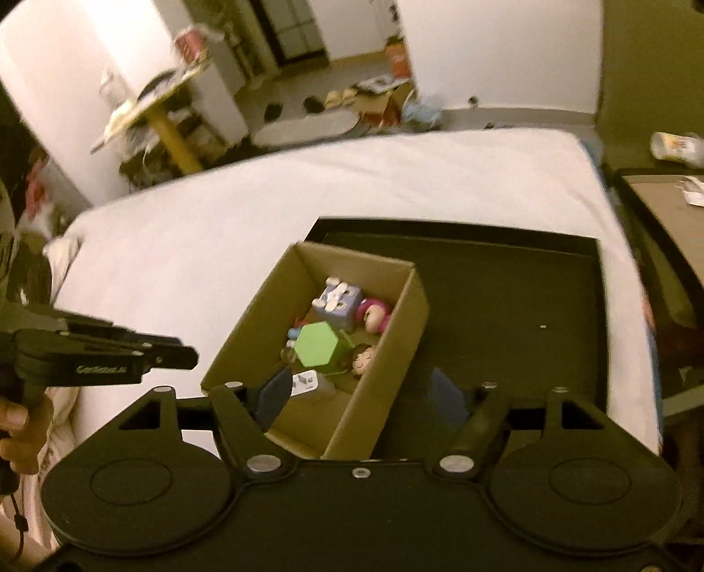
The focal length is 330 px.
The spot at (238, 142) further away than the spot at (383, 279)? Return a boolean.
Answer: true
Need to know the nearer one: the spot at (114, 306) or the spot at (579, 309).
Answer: the spot at (579, 309)
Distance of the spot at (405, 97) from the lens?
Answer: approximately 137.6 cm
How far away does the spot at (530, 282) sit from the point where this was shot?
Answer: approximately 38.1 cm
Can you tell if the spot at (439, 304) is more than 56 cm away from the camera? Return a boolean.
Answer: false
